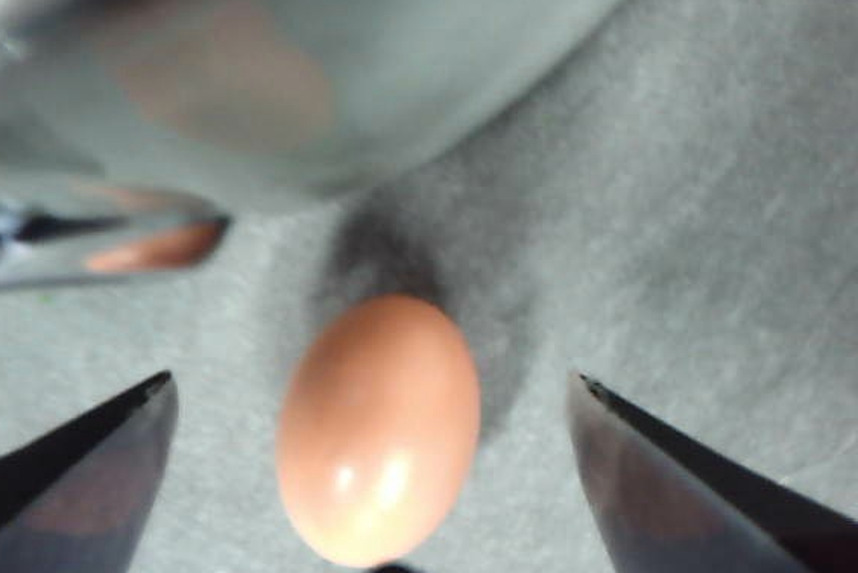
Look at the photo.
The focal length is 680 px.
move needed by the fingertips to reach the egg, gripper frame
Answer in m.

0.001 m left, 0.008 m down and 0.002 m back

